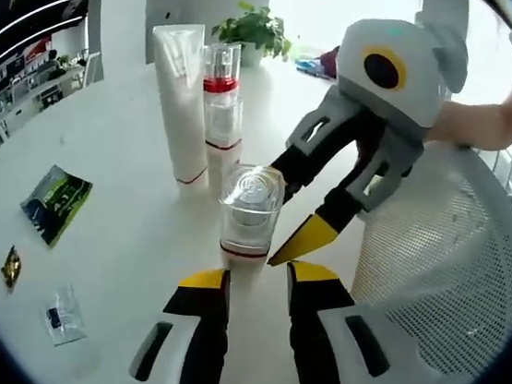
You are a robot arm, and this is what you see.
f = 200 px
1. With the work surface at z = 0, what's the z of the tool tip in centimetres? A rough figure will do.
6
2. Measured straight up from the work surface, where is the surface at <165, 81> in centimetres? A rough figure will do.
14
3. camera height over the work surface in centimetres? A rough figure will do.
18
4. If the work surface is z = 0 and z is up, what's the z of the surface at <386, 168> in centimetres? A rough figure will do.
12
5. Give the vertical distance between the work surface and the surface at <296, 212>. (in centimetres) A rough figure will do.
0
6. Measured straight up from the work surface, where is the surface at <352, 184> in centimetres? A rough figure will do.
11
